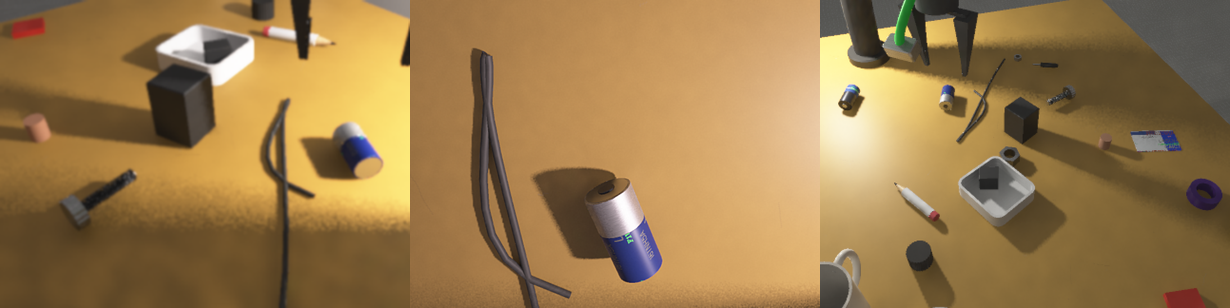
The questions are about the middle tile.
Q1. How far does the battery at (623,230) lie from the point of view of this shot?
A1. Around 17.1 cm

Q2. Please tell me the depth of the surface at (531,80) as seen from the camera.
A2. Around 17.5 cm

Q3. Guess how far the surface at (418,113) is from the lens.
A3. Around 18.2 cm

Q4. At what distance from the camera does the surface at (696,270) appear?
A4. Around 20.8 cm

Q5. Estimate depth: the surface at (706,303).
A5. Around 21.6 cm

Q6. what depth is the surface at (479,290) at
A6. Around 21.7 cm

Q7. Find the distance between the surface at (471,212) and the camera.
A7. Around 19.9 cm

